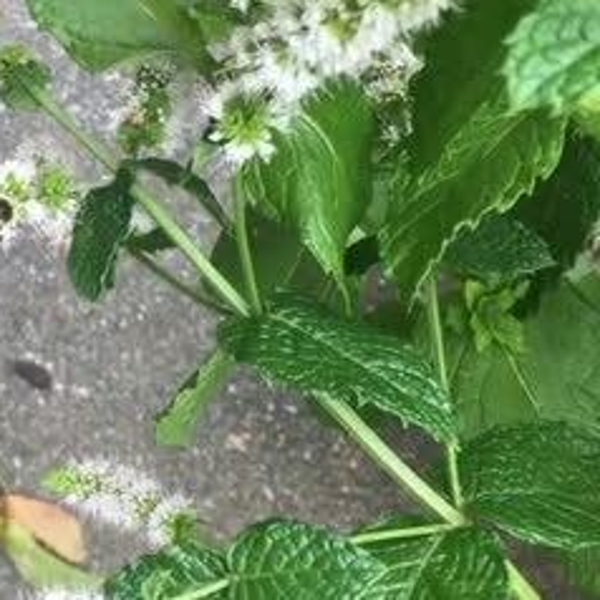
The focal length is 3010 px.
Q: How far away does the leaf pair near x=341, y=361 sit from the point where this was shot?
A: 17.9 inches
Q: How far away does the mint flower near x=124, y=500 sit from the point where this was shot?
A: 20.2 inches
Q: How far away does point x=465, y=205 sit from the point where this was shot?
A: 16.3 inches
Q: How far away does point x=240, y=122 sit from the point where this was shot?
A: 16.3 inches
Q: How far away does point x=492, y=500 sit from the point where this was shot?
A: 18.6 inches
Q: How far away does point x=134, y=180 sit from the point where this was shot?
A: 18.8 inches
